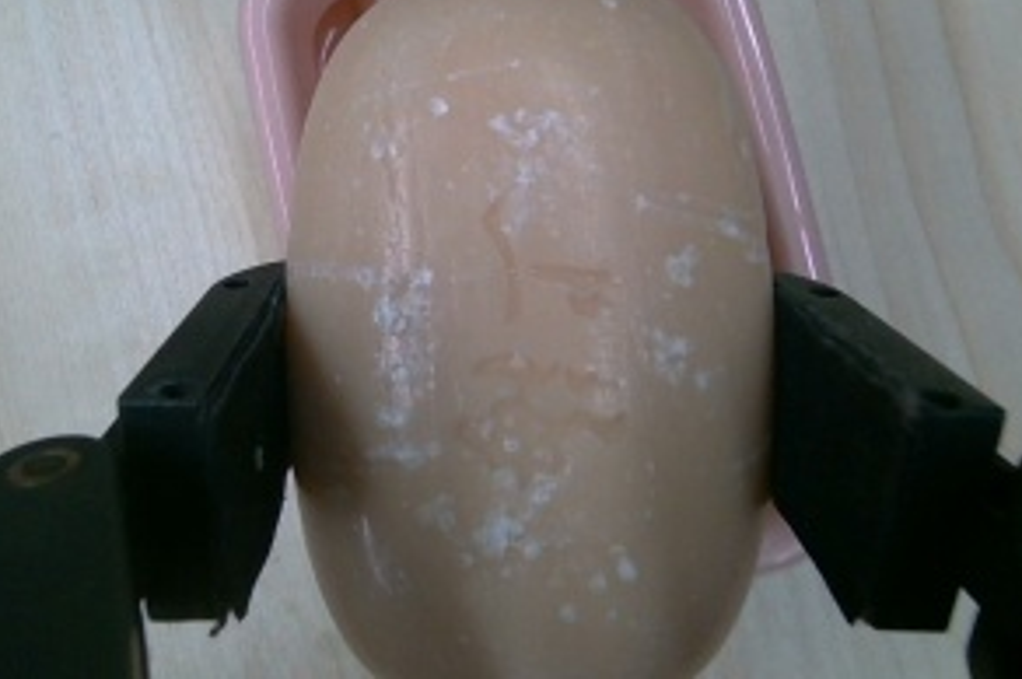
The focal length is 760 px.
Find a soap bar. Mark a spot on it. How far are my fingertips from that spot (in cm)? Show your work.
Where the fingertips would meet: at (503, 302), depth: about 11.2 cm
Soap bar: at (530, 334), depth: about 6.9 cm
Forward = object depth - fingertip depth = 6.9 - 11.2 = -4.3 cm
Right of the fingertips: about -0.1 cm
Down from the fingertips: about 0.0 cm
Total distance = sqrt(forward^2 + right^2 + down^2) = sqrt((-4.3)^2 + (-0.1)^2 + 0.0^2) = 4.3 cm
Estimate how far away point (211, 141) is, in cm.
15.8
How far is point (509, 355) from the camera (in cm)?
6.9
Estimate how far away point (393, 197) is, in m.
0.073
